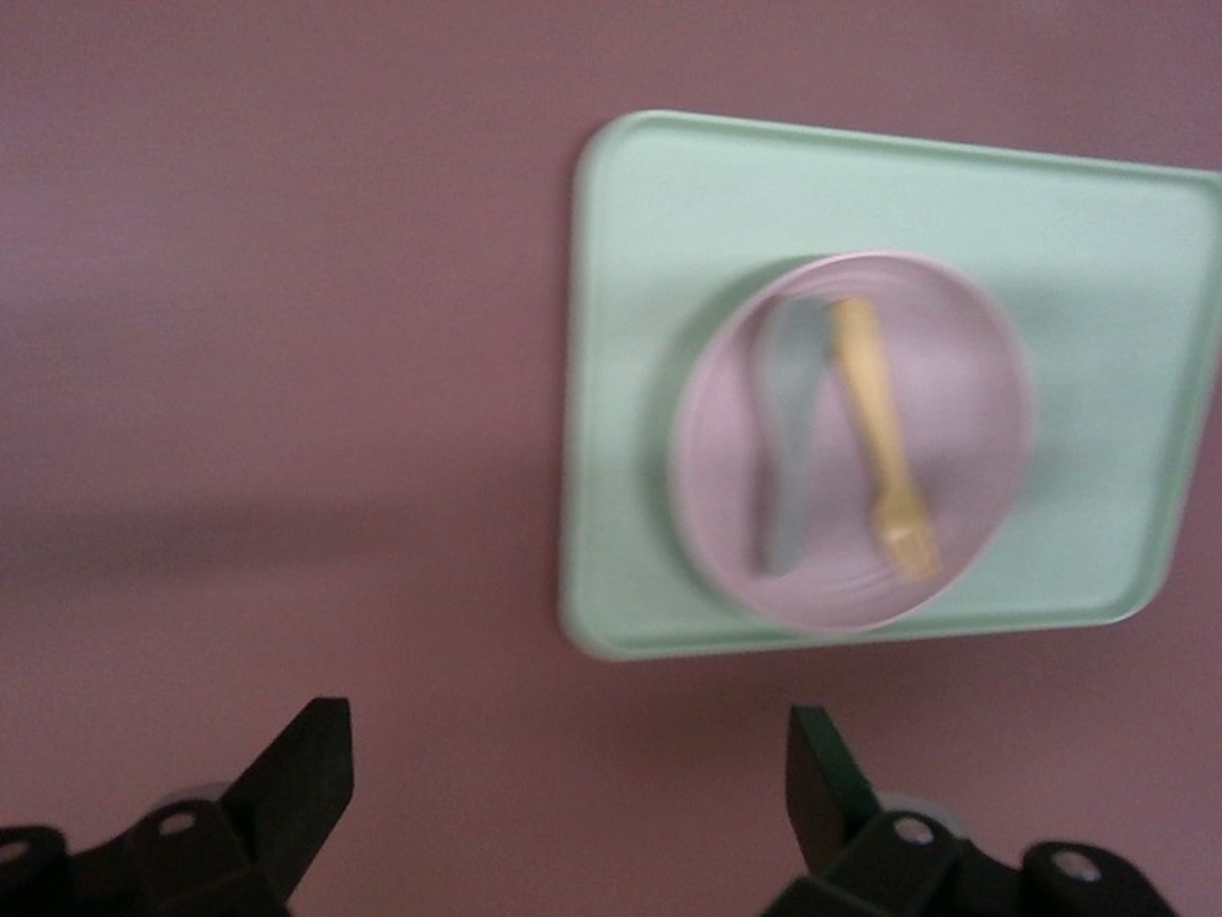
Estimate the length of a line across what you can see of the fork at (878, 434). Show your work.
Physical size ≈ 15.7 cm
Edge pixels: (841, 300), (918, 580)
Apparent size = √((918 - 841)² + (580 - 300)²) = 290 px
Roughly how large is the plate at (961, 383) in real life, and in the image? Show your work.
Physical size ≈ 20.0 cm
Edge pixels: (740, 605), (960, 274)
Apparent size = √((960 - 740)² + (605 - 274)²) = 397 px
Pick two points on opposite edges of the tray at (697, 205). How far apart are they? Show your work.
Physical size ≈ 26.8 cm
Edge pixels: (883, 639), (903, 137)
Apparent size = √((903 - 883)² + (639 - 137)²) = 502 px
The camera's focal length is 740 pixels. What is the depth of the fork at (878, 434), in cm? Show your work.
Distance = focal length × physical size / apparent size = 740 × 15.7 / 290 = 40.1 cm
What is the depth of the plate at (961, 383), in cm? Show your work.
Distance = focal length × physical size / apparent size = 740 × 20.0 / 397 = 37.3 cm
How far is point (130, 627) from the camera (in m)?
0.33
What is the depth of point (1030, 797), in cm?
48.5
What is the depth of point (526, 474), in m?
0.36
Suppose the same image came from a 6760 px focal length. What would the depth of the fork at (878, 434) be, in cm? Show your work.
Distance = focal length × physical size / apparent size = 6760 × 15.7 / 290 = 366.0 cm
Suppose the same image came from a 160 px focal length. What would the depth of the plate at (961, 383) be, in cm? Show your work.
Distance = focal length × physical size / apparent size = 160 × 20.0 / 397 = 8.1 cm
